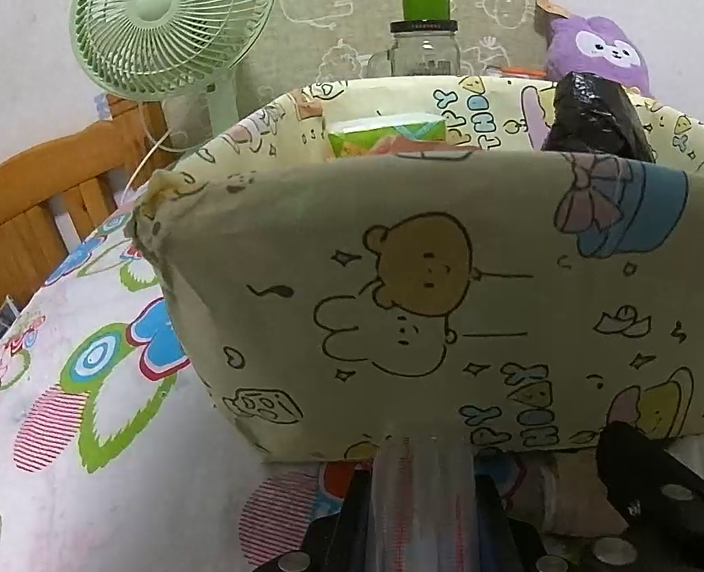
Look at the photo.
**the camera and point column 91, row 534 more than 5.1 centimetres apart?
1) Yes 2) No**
1

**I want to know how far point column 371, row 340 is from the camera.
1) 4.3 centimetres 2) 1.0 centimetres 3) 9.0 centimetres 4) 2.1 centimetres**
3

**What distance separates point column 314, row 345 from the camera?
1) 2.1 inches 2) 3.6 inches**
2

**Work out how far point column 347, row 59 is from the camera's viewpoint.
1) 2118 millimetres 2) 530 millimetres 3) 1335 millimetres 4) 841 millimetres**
2

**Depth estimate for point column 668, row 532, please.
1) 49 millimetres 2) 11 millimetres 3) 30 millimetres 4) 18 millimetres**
1

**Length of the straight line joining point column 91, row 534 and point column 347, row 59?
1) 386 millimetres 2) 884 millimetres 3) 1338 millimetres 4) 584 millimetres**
4

